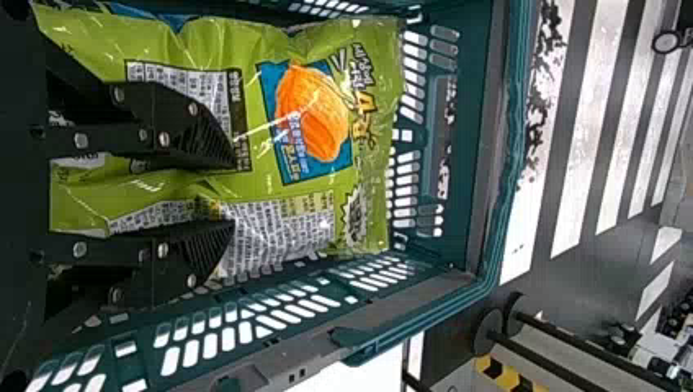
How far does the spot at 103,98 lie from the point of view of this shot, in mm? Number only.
143
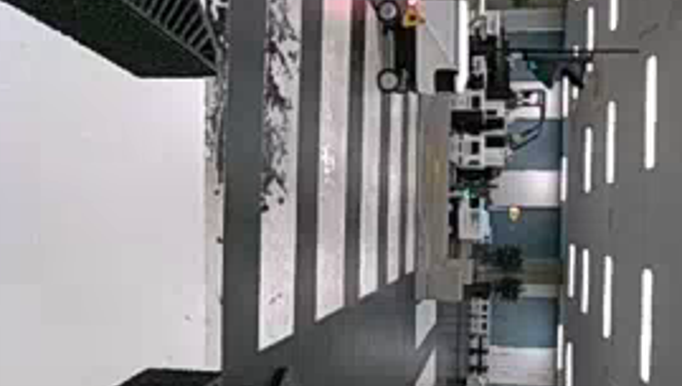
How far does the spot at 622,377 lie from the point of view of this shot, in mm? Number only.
6596
